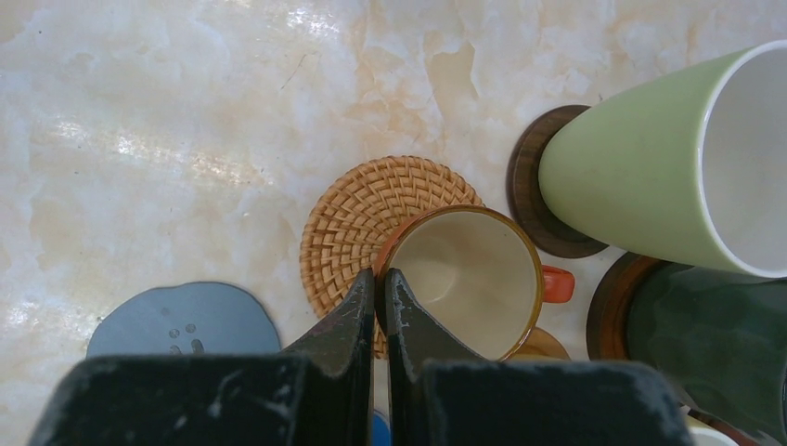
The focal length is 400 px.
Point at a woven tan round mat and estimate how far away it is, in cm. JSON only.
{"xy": [362, 218], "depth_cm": 20.6}
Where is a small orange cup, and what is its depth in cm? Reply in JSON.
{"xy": [459, 279], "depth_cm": 18.5}
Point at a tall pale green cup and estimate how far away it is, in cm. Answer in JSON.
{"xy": [640, 167], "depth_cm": 14.7}
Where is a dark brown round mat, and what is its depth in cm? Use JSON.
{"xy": [527, 186], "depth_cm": 22.5}
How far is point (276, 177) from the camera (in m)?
0.199
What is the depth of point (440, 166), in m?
0.213
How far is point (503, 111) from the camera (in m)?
0.227
